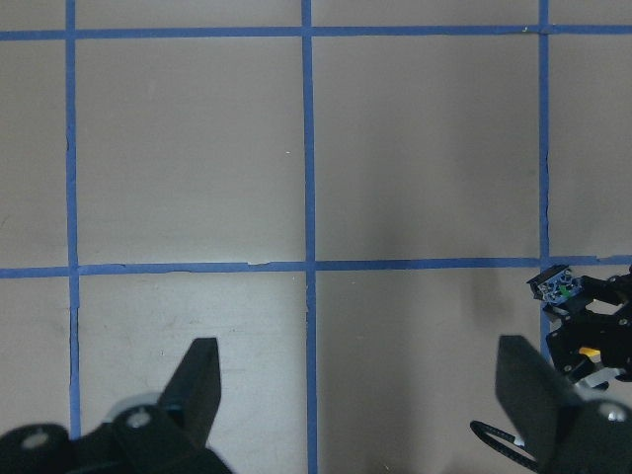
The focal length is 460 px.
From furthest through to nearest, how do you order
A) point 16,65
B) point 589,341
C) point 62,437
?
point 16,65 → point 589,341 → point 62,437

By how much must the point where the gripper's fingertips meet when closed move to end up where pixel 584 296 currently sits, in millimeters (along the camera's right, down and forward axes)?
(200, 11, 216)

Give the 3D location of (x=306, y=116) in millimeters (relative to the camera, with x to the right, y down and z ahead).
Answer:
(-17, -120, 463)

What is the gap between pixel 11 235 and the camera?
18.05 inches

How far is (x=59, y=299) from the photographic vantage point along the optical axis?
46.0cm

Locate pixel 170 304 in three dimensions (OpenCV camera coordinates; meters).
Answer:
(-0.154, 0.069, 0.463)

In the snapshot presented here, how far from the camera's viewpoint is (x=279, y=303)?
1.524ft

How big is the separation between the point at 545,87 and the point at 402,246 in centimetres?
21.8

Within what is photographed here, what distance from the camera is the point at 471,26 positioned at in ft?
1.53

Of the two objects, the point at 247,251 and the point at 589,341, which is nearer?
the point at 589,341

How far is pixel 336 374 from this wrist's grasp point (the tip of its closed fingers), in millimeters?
324

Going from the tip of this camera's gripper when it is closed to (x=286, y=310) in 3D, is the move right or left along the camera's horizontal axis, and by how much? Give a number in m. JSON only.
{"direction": "left", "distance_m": 0.049}

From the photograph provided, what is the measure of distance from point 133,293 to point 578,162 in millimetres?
468

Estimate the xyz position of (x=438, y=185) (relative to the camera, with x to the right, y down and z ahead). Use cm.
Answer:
(11.6, -5.1, 46.6)

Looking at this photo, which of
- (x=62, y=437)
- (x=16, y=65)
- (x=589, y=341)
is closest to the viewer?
(x=62, y=437)

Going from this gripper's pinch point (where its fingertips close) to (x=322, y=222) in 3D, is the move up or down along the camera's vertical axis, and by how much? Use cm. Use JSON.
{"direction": "up", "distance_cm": 5.1}

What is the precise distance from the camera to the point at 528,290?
0.47m

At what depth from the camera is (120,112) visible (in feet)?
1.51

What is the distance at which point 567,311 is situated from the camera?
1.217 feet

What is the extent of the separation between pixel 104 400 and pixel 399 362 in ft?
0.98

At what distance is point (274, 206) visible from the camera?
1.520ft

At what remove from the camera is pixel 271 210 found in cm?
46.3

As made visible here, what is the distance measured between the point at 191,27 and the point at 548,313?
0.42 meters

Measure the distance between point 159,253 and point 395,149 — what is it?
0.848 feet

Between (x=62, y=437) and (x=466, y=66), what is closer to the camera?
(x=62, y=437)

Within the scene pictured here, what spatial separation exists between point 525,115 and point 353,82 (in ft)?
0.58

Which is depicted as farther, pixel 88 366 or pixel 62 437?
pixel 88 366
